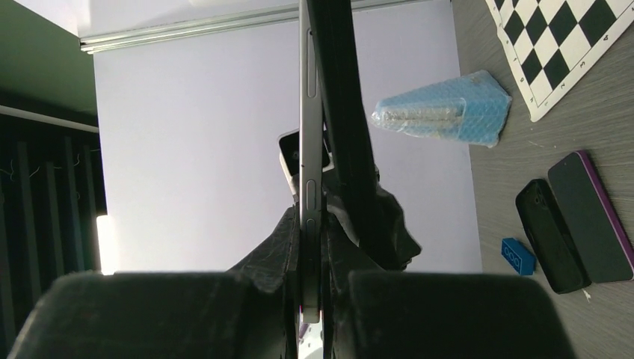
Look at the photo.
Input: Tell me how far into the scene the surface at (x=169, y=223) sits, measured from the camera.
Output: 33.5 in
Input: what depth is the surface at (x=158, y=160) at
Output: 33.5 in
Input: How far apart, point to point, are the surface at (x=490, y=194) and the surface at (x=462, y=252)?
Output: 8.6 in
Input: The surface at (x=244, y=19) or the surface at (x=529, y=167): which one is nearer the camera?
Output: The surface at (x=529, y=167)
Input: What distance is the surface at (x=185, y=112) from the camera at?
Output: 33.2 in
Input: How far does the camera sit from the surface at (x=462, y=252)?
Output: 31.2 in
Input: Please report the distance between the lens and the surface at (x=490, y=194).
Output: 24.9 in
